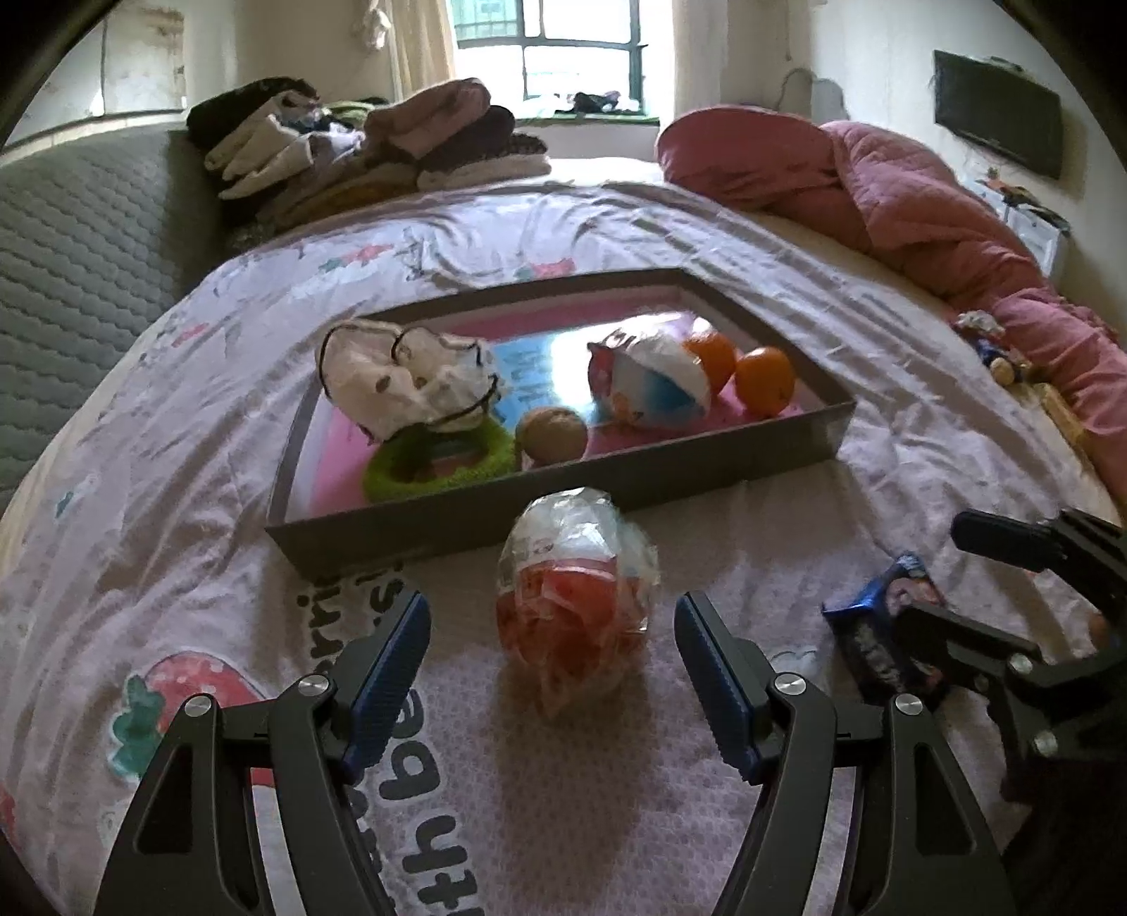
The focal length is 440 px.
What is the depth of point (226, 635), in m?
0.150
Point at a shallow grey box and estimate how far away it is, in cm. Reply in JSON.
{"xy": [634, 485], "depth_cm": 18.5}
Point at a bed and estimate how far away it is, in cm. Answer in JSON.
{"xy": [704, 831], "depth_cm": 10.0}
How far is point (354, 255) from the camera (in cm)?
51.0
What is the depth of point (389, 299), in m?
0.392
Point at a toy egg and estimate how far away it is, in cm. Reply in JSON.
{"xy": [576, 596], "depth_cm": 11.2}
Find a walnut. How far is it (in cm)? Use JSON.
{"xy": [551, 434], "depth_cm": 19.0}
